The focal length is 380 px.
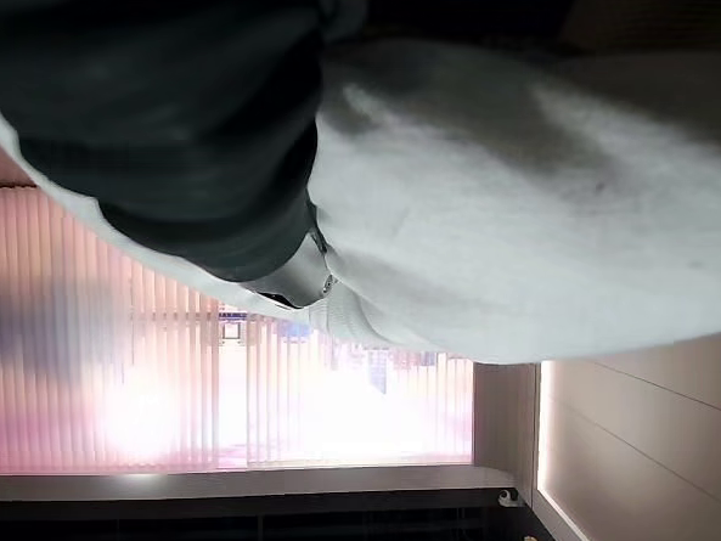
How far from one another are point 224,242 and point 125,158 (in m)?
0.025

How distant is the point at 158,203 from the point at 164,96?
0.024m

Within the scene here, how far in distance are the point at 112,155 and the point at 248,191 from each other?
2.1cm

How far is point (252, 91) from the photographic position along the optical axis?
59 millimetres

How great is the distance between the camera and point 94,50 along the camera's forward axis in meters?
0.044

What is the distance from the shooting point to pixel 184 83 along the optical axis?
5.1 cm

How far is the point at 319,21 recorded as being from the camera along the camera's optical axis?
0.063 metres

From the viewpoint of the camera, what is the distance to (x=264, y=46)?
57 millimetres

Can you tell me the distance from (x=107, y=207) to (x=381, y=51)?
60 mm

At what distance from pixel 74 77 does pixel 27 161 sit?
0.025 m

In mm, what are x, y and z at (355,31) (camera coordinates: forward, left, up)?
(73, 1, 43)

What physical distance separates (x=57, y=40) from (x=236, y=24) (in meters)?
0.021

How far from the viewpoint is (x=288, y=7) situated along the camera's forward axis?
0.056 meters

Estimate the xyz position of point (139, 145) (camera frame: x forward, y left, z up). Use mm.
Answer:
(57, 33, 19)

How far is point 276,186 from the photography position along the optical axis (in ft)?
0.248

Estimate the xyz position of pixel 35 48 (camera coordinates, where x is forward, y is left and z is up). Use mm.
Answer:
(43, 37, 25)

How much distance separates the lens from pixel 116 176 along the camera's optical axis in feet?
0.206

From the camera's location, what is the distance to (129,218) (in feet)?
0.245
